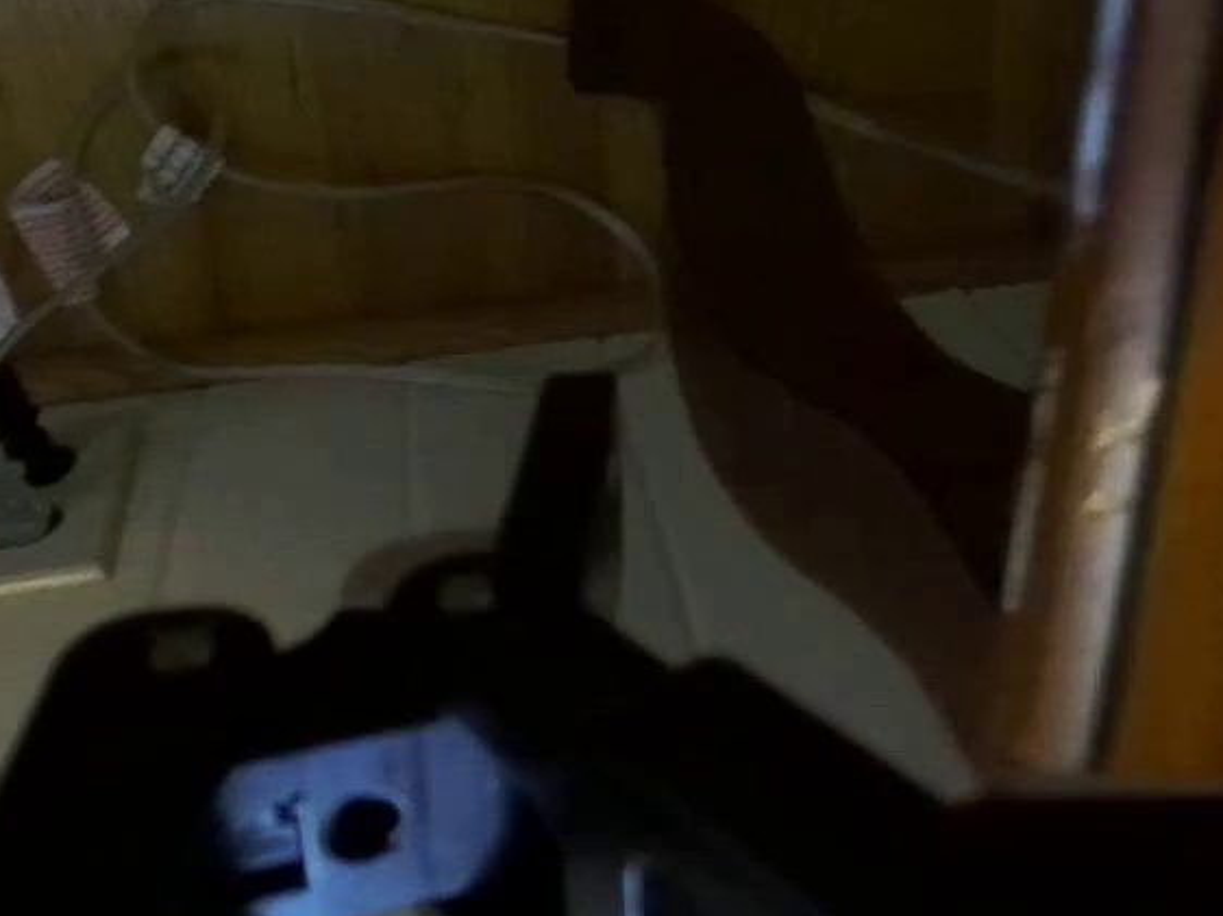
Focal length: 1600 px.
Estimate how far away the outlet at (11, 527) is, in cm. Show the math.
Actual size ≈ 4.7 cm
Endpoints: (1, 458), (21, 592)
Size in the image = √((21 - 1)² + (592 - 458)²) = 135 px
Depth = focal length · actual size / size in the image = 1600 · 4.7 / 135 = 55.7 cm
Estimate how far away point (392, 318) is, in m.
0.66
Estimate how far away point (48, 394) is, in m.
0.61
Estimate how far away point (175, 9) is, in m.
0.59
